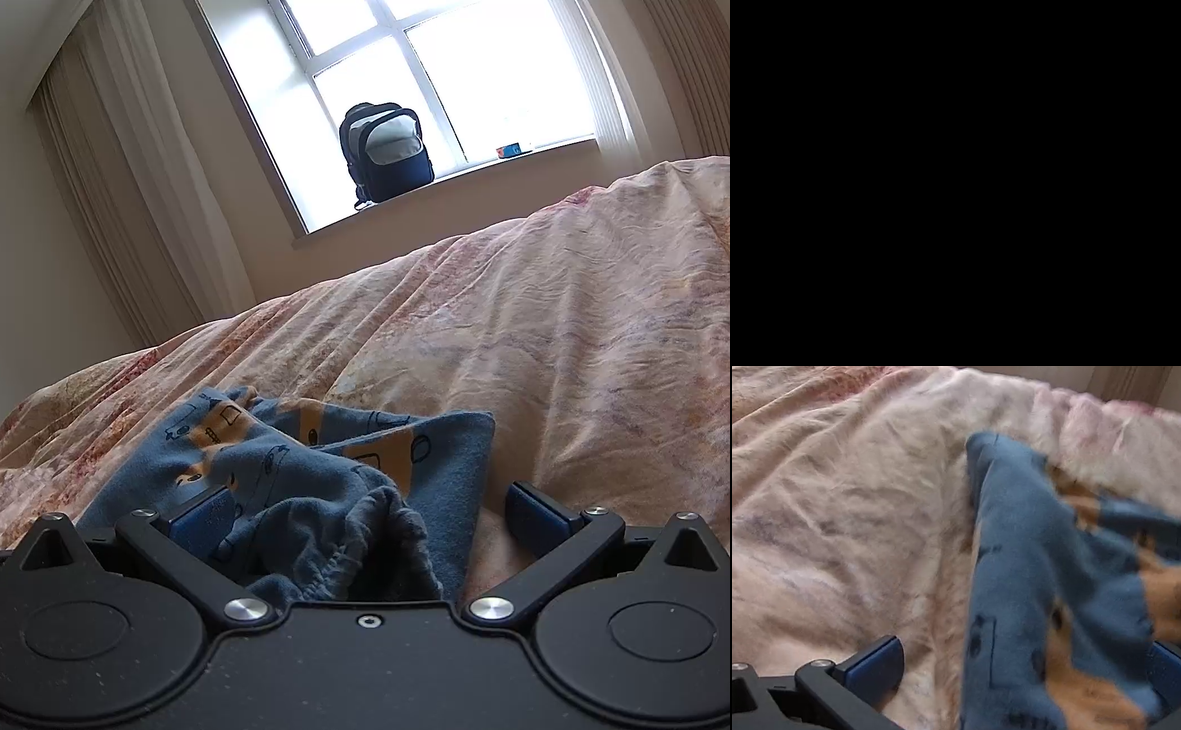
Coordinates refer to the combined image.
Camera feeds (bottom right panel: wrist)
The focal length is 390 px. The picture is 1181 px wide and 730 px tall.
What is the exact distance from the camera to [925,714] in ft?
0.407

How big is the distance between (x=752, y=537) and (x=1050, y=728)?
6.22 inches

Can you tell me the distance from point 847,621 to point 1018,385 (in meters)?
0.351

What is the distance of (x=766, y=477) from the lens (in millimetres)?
207

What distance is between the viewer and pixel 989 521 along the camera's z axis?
166 mm

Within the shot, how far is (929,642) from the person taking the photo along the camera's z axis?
0.151 m

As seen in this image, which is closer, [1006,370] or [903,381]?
[903,381]

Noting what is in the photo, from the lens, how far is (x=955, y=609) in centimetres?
16.8

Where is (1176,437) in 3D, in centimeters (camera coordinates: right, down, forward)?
(25.3, -13.3, 38.0)

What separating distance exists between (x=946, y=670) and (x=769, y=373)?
0.305 metres

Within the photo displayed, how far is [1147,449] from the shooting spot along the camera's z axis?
1.134 feet

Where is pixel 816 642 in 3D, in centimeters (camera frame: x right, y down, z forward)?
(-5.5, 3.5, 13.6)

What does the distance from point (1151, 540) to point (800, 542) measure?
7.39 inches

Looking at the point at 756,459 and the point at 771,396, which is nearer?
the point at 756,459

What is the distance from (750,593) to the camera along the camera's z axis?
0.477 feet

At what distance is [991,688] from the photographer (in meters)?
0.113

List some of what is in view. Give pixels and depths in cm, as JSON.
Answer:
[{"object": "pink bedspread", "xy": [790, 482], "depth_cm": 20.6}]
